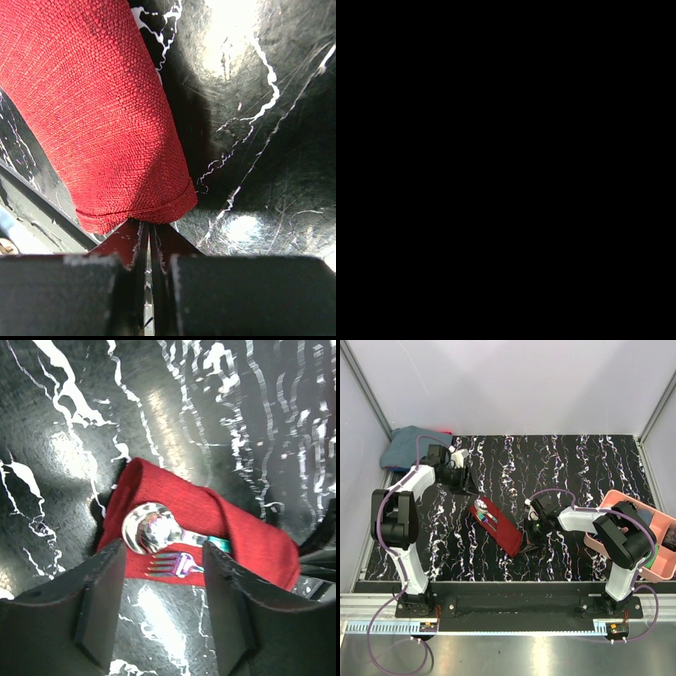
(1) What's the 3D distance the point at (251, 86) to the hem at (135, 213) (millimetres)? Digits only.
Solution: 60
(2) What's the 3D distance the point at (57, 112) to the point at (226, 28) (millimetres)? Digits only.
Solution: 68
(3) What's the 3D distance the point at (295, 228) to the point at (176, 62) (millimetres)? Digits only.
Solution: 71
